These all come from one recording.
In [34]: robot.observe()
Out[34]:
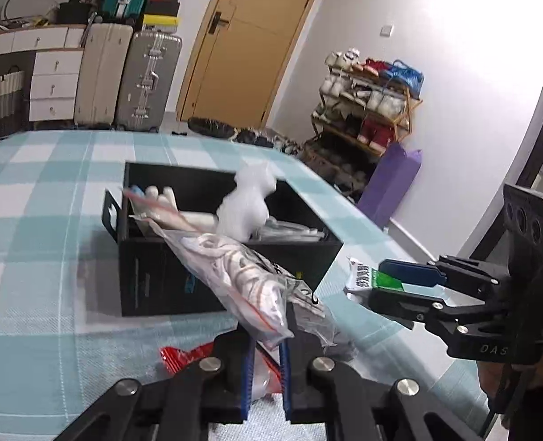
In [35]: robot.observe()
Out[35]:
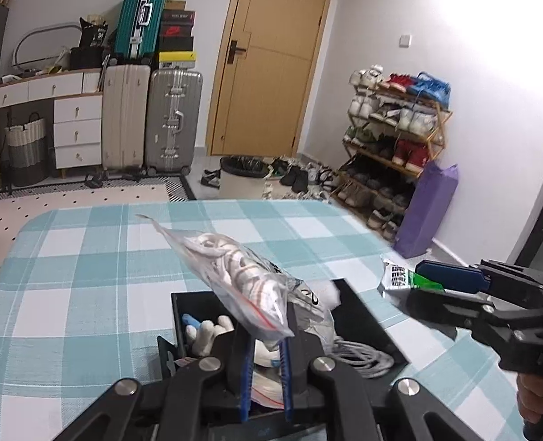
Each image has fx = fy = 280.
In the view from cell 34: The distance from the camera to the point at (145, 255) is 0.5 feet.
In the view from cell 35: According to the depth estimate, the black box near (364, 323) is 0.8 feet from the camera.
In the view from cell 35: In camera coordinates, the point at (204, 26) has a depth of 5.7 feet.
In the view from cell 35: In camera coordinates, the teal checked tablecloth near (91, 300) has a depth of 0.8 feet.
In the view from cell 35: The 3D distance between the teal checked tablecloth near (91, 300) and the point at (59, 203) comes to 4.6 feet.
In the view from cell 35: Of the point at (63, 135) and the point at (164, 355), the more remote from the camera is the point at (63, 135).
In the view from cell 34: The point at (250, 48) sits 6.9 feet from the camera.
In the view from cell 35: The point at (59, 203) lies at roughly 4.0 feet from the camera.
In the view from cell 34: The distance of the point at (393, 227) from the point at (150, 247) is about 5.4 feet.
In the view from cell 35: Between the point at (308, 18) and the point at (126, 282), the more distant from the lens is the point at (308, 18).
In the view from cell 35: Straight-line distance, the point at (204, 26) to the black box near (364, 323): 7.6 feet.
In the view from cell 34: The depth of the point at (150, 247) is 0.5 feet.
